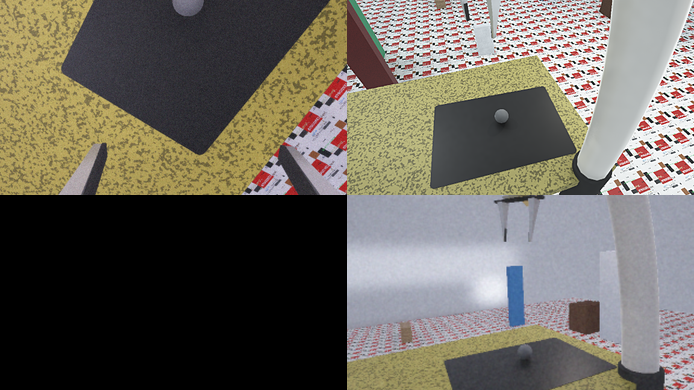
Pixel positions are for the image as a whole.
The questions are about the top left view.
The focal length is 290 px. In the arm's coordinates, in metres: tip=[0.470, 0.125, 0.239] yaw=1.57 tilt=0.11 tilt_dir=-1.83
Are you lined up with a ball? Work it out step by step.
Ball: at (188, 0)
Where the gripper would land: (196, 24)
Gap right in the picture ≈ -0.011 m
Gap up in the picture ≈ 0.035 m
Picture right, in the arm's axes = (cos(yaw), sin(yaw)) = (cos(1.57), sin(1.57)) = (0.001, 1.000)
Picture up, in the arm's axes = (-sin(yaw), cos(yaw)) = (-1.000, 0.001)
Move = gap right * picture right + gap up * picture up = -0.011 * (0.001, 1.000) + 0.035 * (-1.000, 0.001) = (-0.035, -0.011) m
New position = tip + move = (0.470, 0.125) + (-0.035, -0.011) = (0.435, 0.114) m
Distance to move = sqrt((-0.035)^2 + (-0.011)^2) = 0.037 m
Lined up (within 0.02 m)? 0.037 >= 0.02, so no
